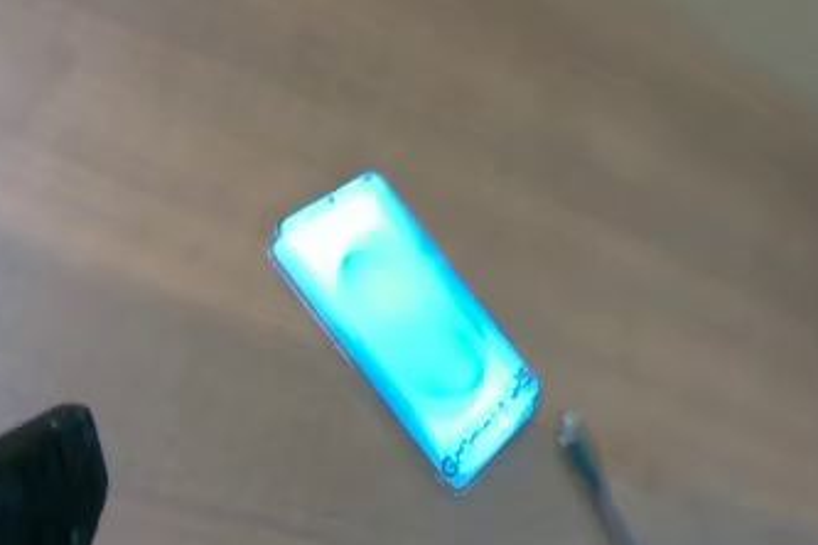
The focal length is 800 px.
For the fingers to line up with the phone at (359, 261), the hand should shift 6.5 cm to the left.
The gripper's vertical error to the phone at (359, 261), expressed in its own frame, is 13.7 cm down.
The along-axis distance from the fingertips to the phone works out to 25.0 cm.
